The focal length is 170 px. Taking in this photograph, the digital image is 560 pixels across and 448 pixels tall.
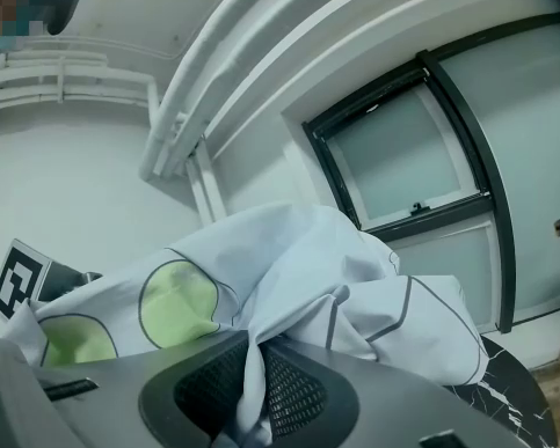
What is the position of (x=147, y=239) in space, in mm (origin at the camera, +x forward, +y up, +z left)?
(1125, -100, 1020)

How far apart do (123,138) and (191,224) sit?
1081 mm

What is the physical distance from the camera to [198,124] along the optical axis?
38.87 inches

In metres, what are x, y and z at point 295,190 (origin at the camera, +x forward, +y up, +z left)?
(1.029, 0.197, -0.089)

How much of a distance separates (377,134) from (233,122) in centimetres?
98.3

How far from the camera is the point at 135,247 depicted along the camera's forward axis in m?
1.032

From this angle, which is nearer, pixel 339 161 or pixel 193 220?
pixel 339 161

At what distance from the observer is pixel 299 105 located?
978mm

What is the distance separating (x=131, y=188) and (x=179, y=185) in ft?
1.445

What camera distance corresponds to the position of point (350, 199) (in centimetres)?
114.6

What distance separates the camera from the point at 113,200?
0.993 meters

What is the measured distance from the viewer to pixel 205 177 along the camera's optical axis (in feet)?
3.853

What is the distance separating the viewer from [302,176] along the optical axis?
97.3 centimetres

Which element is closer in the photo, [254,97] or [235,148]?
[254,97]

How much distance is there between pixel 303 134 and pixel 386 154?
1.776 ft

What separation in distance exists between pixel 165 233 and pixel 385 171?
1.659m

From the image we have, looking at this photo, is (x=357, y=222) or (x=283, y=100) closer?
(x=283, y=100)

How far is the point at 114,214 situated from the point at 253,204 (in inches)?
42.38

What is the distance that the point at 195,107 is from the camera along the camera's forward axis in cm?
89.2

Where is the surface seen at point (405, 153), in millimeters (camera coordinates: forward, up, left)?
(936, 430, -755)

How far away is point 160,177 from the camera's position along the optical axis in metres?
1.366
